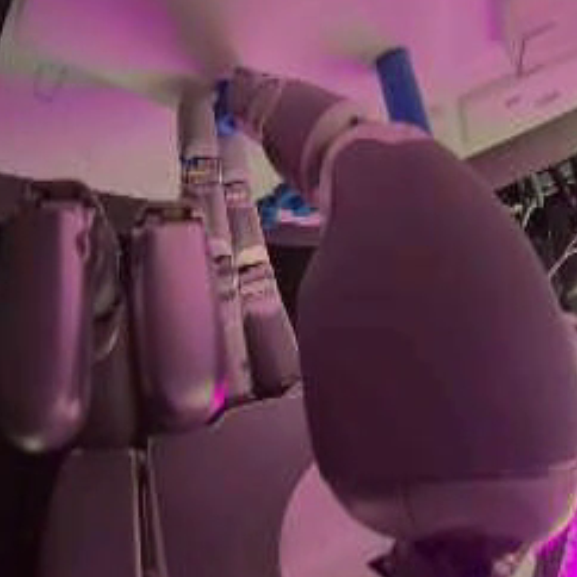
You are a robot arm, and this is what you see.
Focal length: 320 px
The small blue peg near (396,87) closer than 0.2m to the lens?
yes
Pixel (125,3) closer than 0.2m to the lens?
yes
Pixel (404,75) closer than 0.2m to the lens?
yes
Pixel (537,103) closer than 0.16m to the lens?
no
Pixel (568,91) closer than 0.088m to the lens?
no
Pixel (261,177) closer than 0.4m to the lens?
yes
